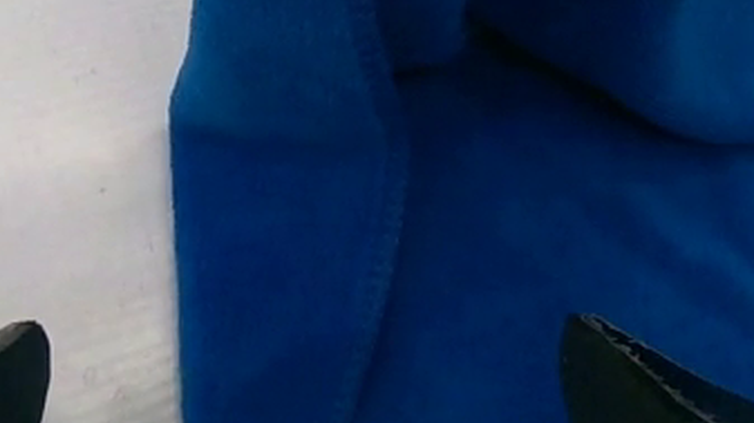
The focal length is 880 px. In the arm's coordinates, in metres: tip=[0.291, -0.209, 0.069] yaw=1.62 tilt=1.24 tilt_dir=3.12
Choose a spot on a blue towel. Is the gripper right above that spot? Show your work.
Blue towel: pixel (542, 54)
Where the gripper would land: (271, 388)
Gap right in the image ≈ 0.066 m
Gap up in the image ≈ 0.086 m
Image right, in the arm's axes = (cos(yaw), sin(yaw)) = (cos(1.62), sin(1.62)) = (-0.049, 0.999)
Image up, in the arm's axes = (-sin(yaw), cos(yaw)) = (-0.999, -0.049)
Move = gap right × image right + gap up × image up = 0.066 × (-0.049, 0.999) + 0.086 × (-0.999, -0.049) = (-0.089, 0.062) m
New position = tip + move = (0.291, -0.209) + (-0.089, 0.062) = (0.202, -0.147) m
Distance to move = √((-0.089)² + 0.062²) = 0.108 m
Lined up (within 0.02 m)? 0.108 ≥ 0.02, so no
